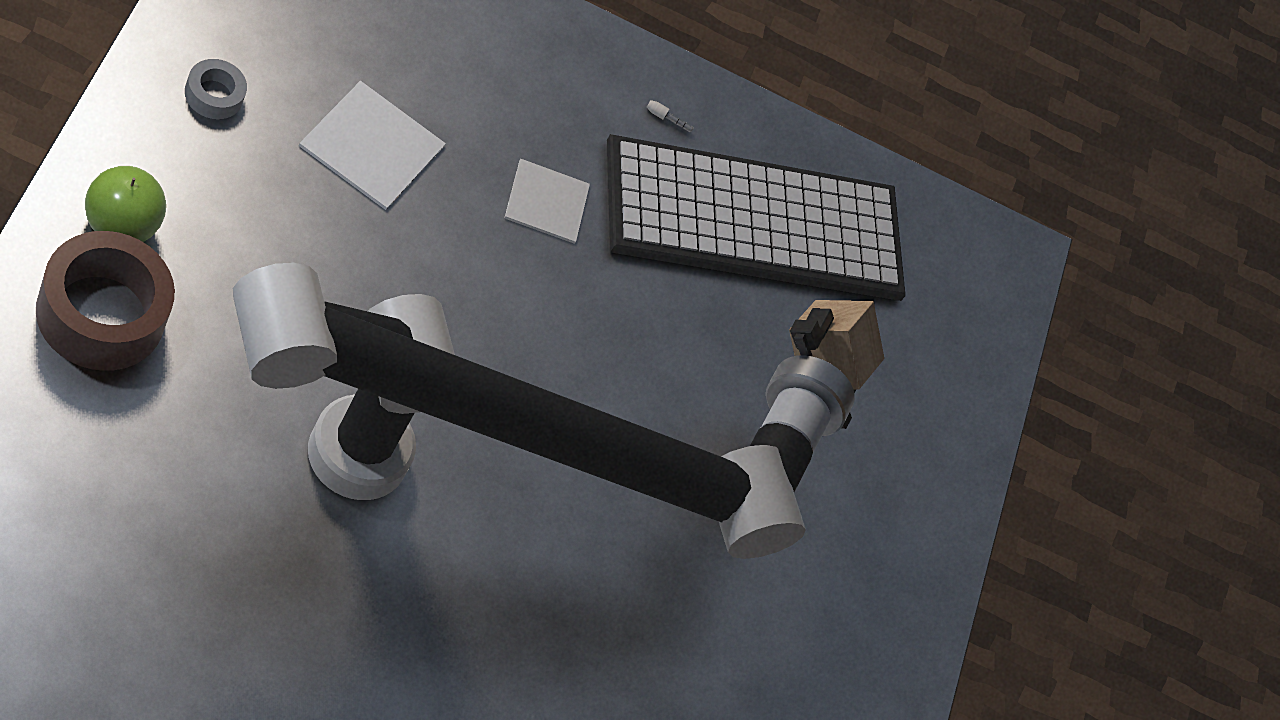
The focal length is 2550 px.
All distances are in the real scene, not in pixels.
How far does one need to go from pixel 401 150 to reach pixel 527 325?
0.207 metres

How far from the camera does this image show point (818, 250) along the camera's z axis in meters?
2.465

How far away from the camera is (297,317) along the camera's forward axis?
1.924m

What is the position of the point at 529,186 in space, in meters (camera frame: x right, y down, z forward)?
(-0.104, -0.164, 2.402)

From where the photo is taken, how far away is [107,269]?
2.190 m

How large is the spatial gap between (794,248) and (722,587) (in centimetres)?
37.6

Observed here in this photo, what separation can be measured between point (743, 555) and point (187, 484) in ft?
1.539

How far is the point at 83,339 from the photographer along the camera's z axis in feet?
6.943

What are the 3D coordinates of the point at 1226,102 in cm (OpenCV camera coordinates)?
(91.6, -40.2, 397.8)

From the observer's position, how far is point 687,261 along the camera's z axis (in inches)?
95.09

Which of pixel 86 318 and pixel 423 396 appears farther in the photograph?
pixel 86 318

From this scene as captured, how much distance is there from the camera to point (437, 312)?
6.723ft

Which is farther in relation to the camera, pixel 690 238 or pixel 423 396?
pixel 690 238

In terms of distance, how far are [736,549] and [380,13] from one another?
0.678 m

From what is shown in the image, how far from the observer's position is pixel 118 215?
2.174 m

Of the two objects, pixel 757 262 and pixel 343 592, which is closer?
pixel 343 592

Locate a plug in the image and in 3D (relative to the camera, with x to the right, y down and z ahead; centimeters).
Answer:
(664, 112), at (2.4, -24.2, 249.4)

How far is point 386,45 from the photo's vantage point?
243.3 cm
